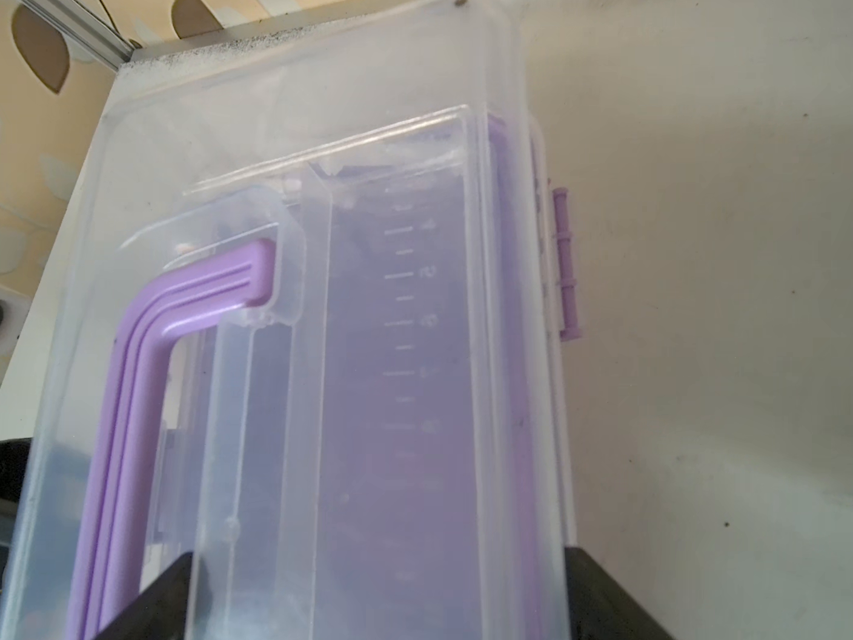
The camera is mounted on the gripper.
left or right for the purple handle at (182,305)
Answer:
To grasp the purple handle at (182,305), the jaws have to slide left.
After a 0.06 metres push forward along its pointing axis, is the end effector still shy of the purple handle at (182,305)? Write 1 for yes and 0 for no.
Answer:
0
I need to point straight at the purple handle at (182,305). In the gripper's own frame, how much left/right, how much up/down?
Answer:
To center the purple handle at (182,305) on the tool axis, the gripper moves 0.052 metres to the left and 0.046 metres up.
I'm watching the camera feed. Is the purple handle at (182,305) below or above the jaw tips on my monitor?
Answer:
The purple handle at (182,305) appears above the jaw tips in the photo.
